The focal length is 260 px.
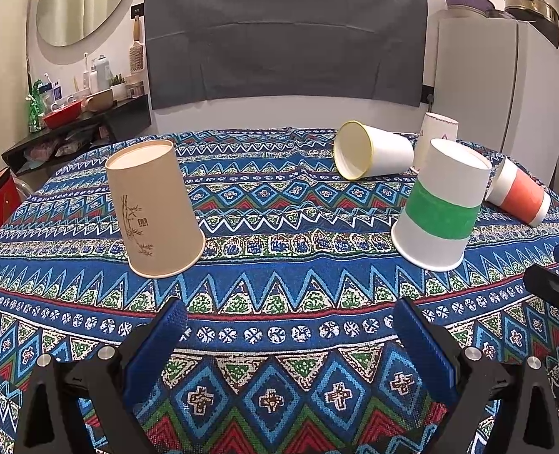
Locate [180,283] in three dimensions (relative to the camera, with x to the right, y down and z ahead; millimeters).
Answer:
(-73, 41, 174)

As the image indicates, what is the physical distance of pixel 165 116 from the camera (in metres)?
0.909

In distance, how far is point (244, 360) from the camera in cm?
12.9

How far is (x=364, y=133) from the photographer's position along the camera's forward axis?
26.6 centimetres

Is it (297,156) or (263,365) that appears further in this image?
(297,156)

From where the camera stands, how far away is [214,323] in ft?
0.486

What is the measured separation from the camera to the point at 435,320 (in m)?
0.142

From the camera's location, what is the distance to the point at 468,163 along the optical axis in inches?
5.34

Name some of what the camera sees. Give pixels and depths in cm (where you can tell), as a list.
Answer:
- tan cup [152, 210]: 15.2 cm
- dark cloth-covered panel [285, 35]: 76.4 cm
- orange-banded cup [518, 191]
- green-banded cup [441, 206]: 15.7 cm
- white fridge [510, 81]
- yellow-rimmed white cup [373, 150]: 26.0 cm

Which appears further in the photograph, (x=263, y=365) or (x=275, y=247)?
(x=275, y=247)

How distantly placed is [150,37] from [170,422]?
1.129m

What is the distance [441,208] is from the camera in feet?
0.517

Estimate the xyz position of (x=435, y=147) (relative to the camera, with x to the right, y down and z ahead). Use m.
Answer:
(0.110, -0.057, 0.152)

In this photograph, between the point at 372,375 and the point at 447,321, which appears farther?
the point at 447,321

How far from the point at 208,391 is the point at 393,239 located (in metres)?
0.186

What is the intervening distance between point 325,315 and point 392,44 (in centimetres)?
112.3

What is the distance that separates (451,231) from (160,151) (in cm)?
21.3

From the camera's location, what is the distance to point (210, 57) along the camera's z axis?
2.592ft
